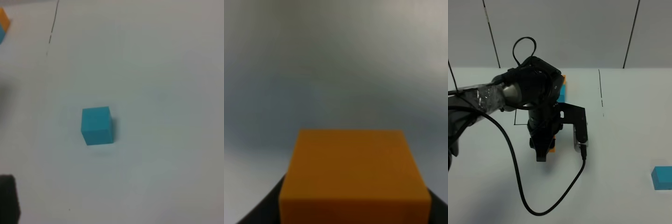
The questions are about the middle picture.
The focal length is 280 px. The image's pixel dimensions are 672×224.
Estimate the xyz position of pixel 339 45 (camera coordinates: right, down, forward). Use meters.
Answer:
(0.002, -0.032, 0.137)

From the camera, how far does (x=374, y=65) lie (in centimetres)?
13.9

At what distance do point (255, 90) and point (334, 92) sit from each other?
0.04 metres

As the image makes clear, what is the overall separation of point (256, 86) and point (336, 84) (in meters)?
0.04

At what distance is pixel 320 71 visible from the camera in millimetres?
142

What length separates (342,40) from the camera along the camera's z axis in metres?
0.14

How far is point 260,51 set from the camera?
0.14 metres

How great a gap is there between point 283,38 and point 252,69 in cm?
2.4

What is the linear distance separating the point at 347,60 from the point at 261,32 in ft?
0.14

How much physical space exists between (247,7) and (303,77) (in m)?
0.04

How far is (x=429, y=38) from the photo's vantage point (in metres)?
0.13

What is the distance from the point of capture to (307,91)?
14.7cm

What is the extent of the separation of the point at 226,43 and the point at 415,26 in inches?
3.59

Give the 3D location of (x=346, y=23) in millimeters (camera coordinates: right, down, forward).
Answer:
(5, -41, 132)

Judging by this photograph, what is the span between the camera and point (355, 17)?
13.1cm

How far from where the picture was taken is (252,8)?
5.23 inches

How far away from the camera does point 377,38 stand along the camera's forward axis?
0.440 feet

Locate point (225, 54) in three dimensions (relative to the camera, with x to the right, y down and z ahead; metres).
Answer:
(-0.055, -0.029, 0.143)
